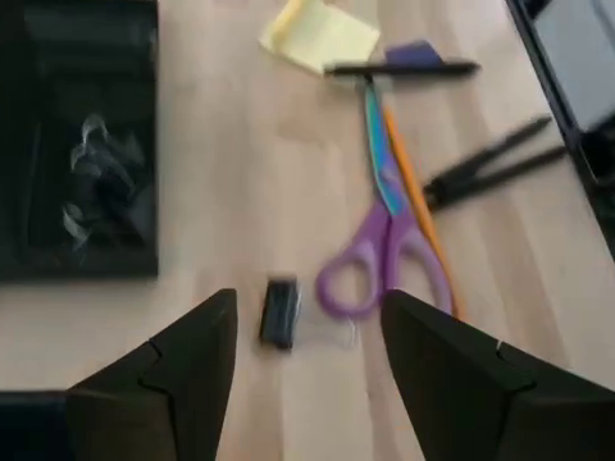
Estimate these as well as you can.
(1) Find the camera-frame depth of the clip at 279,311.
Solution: Depth: 212 mm.
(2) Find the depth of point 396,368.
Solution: Depth: 98 mm.
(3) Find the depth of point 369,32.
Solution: Depth: 352 mm.
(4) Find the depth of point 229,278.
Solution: Depth: 217 mm.
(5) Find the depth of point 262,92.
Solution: Depth: 289 mm.
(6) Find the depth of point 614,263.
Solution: Depth: 299 mm.
